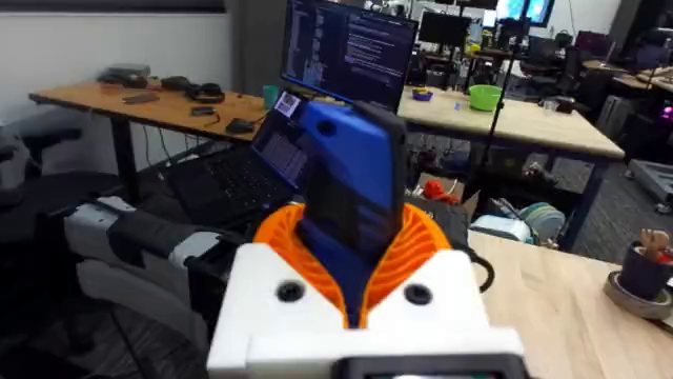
Prompt: What is the direct line distance between the spot at column 216, row 183 and the spot at column 203, row 161? In m, please. Format: JSON
Response: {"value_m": 0.14}

Prompt: What depth does the camera see the spot at column 144, row 103 at? In m, please. Format: JSON
Response: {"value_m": 1.86}

Prompt: From the camera's point of view, which is nearer: the spot at column 216, row 183 or the spot at column 221, row 61? Format: JSON
Response: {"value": "spot at column 216, row 183"}

Prompt: What's the front-to-back distance from the spot at column 503, row 188 to the spot at column 599, row 57, relative to the camera? In m, please. Format: JSON
Response: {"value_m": 3.49}

Prompt: How far is the spot at column 503, row 188 away from the spot at column 221, row 61? In m, please. Format: JSON
Response: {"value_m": 2.46}

Prompt: Estimate the distance that separates the spot at column 599, row 57 and the spot at column 82, row 148. In m, please. Format: JSON
Response: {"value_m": 6.62}

